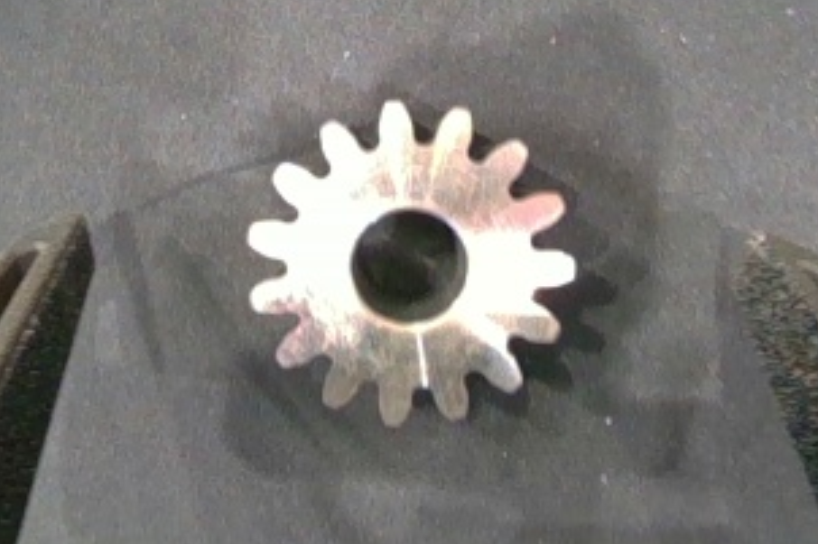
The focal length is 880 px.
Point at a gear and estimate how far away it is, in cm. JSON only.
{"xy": [410, 282], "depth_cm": 13.4}
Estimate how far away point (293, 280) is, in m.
0.116
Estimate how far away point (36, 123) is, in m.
0.136
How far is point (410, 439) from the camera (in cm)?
14.2
